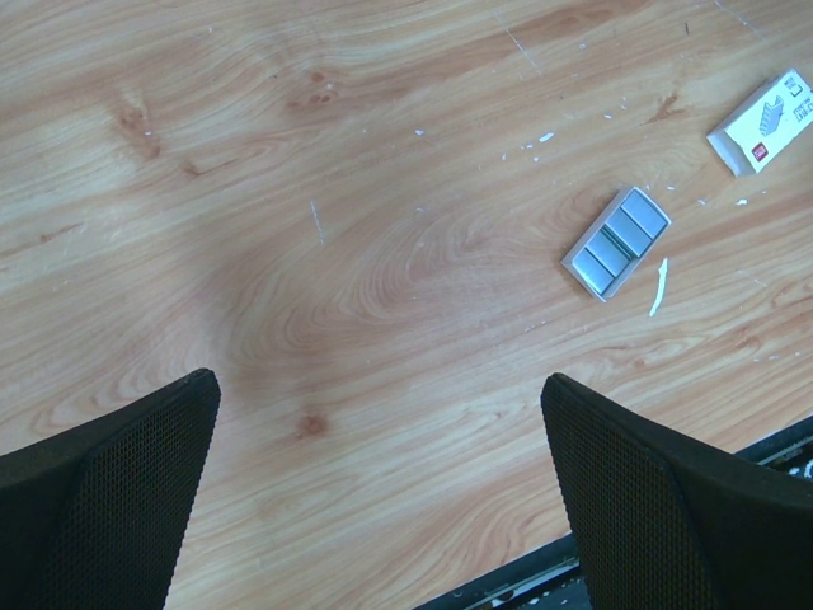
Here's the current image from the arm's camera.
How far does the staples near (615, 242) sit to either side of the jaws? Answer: right: 12.4 cm
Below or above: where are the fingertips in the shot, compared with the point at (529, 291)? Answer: below
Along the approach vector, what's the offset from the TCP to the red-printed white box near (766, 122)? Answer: 19.2 cm
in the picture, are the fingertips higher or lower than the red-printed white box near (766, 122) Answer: lower
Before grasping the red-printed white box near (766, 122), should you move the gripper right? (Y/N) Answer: Y
